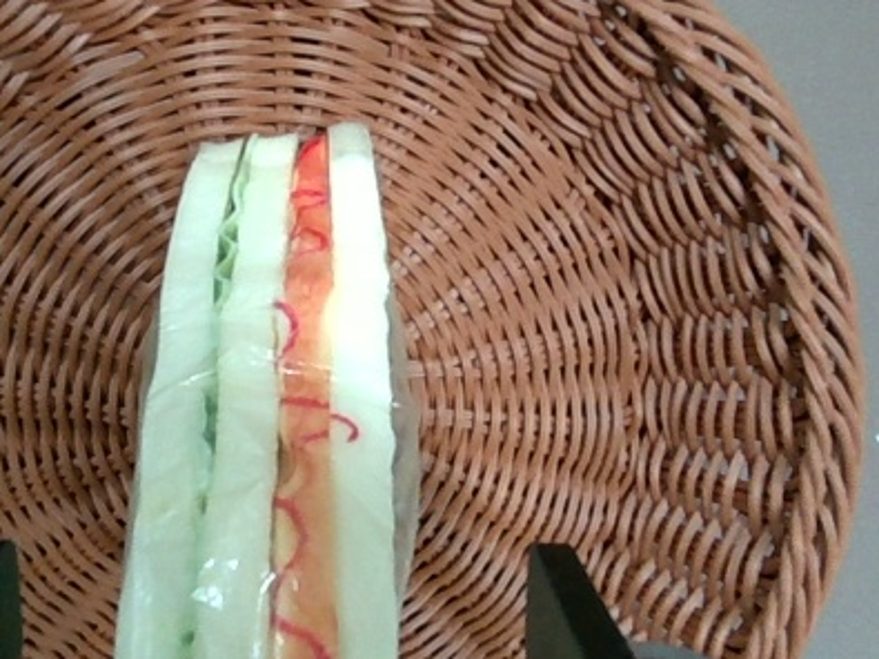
the sandwich at [303, 490] relative offset (hand frame) (centimetres; use signs: + is right and up and forward)	+0.5, +1.4, -0.3
